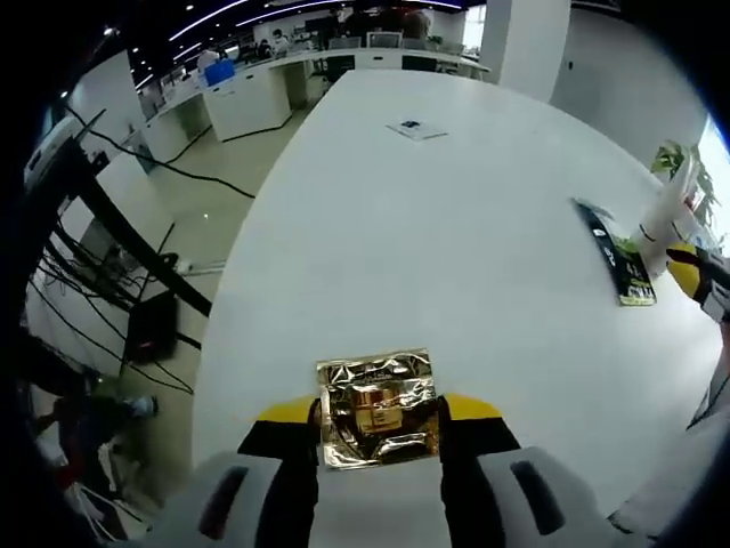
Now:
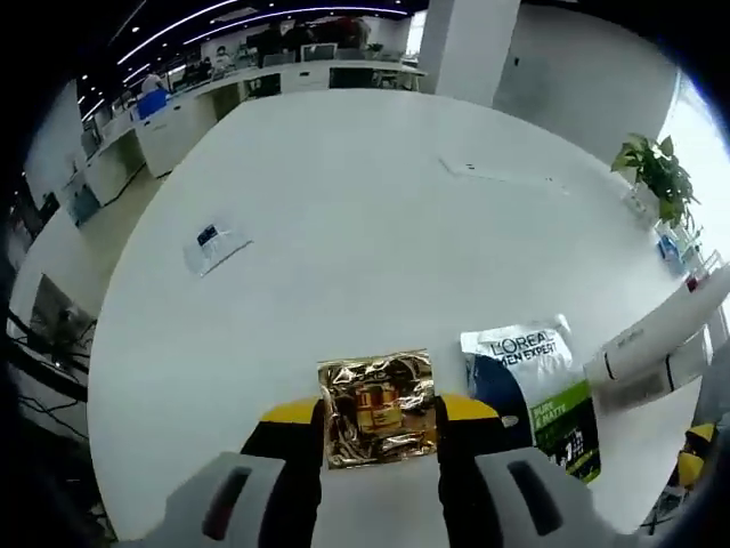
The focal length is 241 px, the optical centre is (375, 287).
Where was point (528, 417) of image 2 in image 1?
[610, 236]
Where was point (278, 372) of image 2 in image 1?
[496, 181]
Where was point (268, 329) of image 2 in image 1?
[482, 165]
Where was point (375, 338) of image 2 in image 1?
[535, 182]
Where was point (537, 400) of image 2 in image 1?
[611, 233]
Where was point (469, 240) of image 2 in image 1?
[560, 165]
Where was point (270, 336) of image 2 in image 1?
[485, 167]
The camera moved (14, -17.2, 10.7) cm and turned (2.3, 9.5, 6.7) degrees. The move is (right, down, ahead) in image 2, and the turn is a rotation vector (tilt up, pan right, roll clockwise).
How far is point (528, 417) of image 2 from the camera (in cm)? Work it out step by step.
In image 1: (610, 236)
Lens distortion: too large to triangulate
Estimated depth ≈ 12.1 cm
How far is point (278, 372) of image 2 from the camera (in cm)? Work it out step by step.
In image 1: (496, 181)
Lens distortion: too large to triangulate
Estimated depth ≈ 13.5 cm
